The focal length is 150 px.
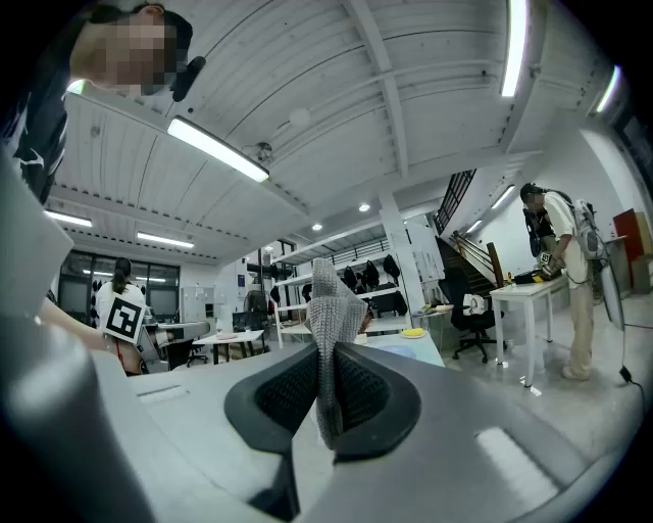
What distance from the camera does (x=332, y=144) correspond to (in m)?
1.727

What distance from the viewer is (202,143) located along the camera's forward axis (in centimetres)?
98.3

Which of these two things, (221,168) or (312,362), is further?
(221,168)

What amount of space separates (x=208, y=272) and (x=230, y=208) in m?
2.858

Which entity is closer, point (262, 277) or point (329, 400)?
point (329, 400)

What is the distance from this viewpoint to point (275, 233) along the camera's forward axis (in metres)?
3.490

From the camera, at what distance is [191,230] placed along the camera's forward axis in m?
2.629

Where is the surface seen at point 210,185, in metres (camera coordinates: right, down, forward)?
(-1.727, -1.198, 1.861)

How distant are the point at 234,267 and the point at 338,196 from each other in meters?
4.374

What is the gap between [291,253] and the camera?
2487 mm

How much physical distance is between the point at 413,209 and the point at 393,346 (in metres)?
6.354

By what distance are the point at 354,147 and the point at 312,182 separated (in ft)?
2.858

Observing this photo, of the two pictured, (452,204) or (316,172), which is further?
(452,204)

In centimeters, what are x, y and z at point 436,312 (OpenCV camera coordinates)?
(120.7, 51.5, 142.6)

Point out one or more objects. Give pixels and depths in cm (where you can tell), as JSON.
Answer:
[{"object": "person", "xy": [578, 260]}, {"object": "cloth", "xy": [327, 296], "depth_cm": 11.1}, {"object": "table", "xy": [420, 353], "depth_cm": 66.6}]

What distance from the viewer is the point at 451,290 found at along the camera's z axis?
67.78 inches

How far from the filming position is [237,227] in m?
3.181

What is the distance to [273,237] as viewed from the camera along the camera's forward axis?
3544 mm
